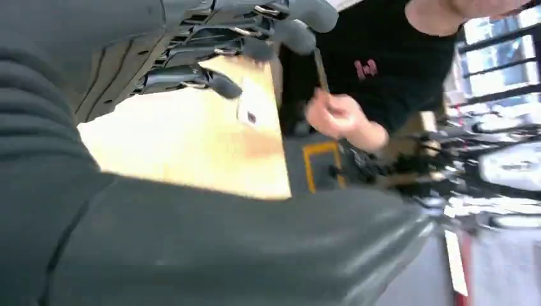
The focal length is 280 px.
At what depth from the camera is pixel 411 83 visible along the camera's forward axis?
667mm

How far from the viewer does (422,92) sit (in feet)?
2.185

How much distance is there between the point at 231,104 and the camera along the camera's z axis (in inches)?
18.19

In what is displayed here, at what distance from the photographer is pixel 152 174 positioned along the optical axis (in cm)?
33.5

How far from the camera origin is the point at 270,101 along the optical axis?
560 millimetres
